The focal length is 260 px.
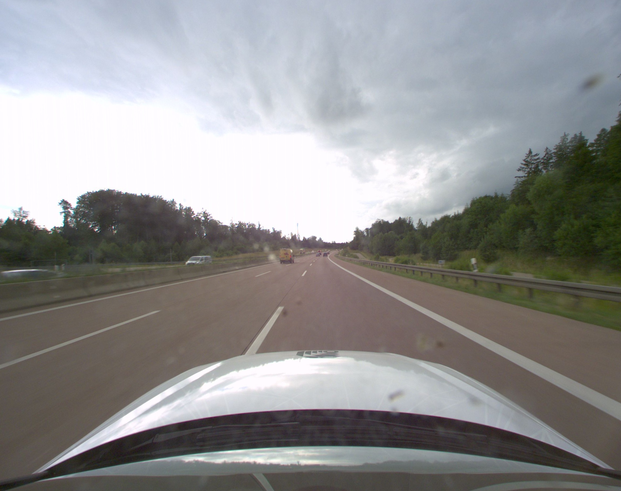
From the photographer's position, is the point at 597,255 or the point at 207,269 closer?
the point at 207,269

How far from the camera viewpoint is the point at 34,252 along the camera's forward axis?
164ft

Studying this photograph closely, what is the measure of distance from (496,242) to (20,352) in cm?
5609

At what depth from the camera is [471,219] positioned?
58.1 m

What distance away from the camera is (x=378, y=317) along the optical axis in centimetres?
604

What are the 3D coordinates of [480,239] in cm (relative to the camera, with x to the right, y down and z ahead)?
(3641, -128, 5470)

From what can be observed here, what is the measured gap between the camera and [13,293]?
8.03m

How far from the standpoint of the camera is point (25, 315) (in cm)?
726

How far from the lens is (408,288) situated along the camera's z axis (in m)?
11.1

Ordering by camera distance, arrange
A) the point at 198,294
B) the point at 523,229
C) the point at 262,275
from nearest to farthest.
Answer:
the point at 198,294 < the point at 262,275 < the point at 523,229

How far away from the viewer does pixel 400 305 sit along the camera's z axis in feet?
24.4

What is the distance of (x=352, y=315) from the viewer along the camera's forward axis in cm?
646

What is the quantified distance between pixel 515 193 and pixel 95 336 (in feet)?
241

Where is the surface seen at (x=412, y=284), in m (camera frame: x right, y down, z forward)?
(4.88, 1.87, 12.21)

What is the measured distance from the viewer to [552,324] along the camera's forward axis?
5.22 metres

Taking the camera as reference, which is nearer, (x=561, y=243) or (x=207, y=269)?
(x=207, y=269)

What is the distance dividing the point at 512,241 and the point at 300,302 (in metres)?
47.7

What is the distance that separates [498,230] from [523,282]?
48.9 metres

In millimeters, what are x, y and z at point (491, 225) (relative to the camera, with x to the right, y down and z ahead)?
(34298, -3654, 48632)

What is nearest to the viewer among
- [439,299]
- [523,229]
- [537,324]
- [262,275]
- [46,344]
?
[46,344]

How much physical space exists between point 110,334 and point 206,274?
16.7 m

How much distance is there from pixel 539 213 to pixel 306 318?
1897 inches

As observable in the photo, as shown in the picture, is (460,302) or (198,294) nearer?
(460,302)
